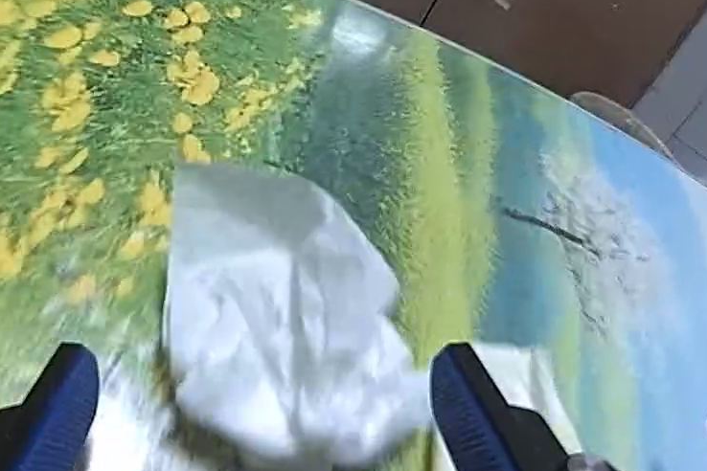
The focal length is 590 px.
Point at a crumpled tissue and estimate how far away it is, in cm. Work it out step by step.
Position in the image: (289, 346)
Edge pixels: (163, 352), (396, 281)
Size in the image = √((396 - 163)² + (352 - 281)²) = 244 px
True size ≈ 6.0 cm
Distance from the camera = focal length · true size / size in the image = 590 · 6.0 / 244 = 14.5 cm
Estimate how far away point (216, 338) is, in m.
0.136
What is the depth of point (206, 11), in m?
0.275
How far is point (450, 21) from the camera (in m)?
1.028
